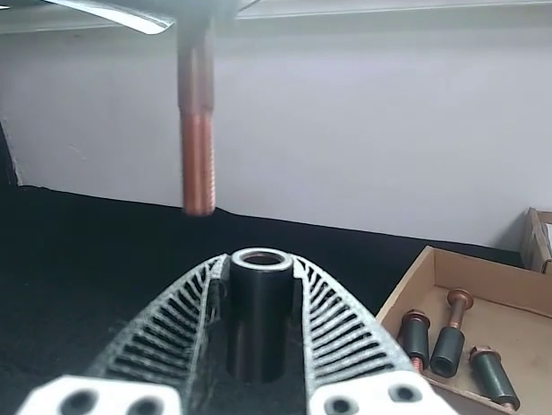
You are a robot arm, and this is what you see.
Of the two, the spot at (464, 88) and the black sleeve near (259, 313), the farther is the spot at (464, 88).
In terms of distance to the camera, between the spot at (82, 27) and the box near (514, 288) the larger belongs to the spot at (82, 27).
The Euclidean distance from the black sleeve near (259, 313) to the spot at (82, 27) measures six hundred nine millimetres.
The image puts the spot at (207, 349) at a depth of ninety-four millimetres.
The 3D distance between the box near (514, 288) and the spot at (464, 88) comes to two hundred eight millimetres.
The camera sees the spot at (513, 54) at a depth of four hundred one millimetres.
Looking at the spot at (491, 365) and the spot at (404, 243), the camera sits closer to the spot at (491, 365).
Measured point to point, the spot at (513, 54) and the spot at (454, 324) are two hundred seventy millimetres apart.
